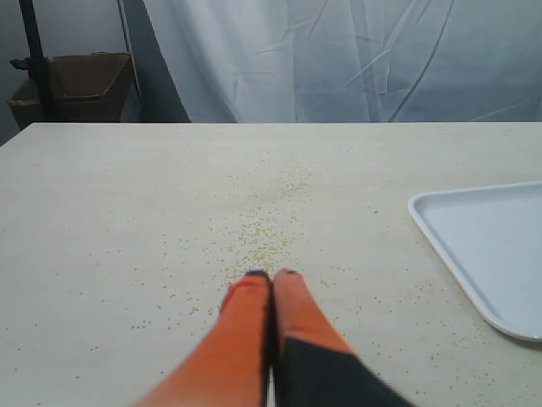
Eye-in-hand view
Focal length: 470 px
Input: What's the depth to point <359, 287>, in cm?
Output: About 41.1 cm
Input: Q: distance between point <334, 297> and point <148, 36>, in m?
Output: About 0.794 m
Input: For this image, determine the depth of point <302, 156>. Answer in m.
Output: About 0.628 m
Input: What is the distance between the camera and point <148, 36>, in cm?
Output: About 98.8 cm
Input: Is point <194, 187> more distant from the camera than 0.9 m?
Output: No
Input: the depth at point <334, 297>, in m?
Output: About 0.401 m
